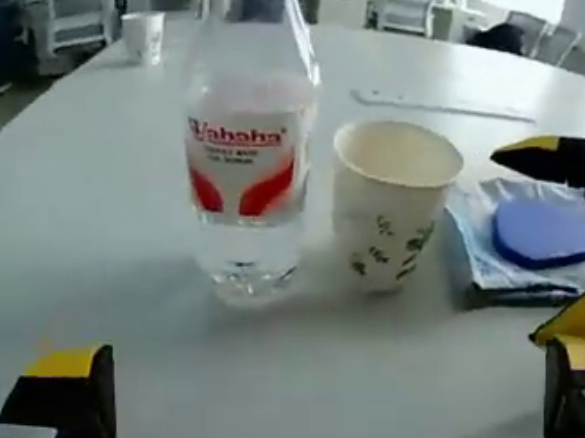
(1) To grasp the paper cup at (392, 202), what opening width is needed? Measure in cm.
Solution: Around 5.4 centimeters, I'd say.
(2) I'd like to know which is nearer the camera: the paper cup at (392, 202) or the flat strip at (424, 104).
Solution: The paper cup is closer to the camera.
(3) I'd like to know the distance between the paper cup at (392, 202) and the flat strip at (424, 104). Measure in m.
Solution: About 0.370 meters, straight-line.
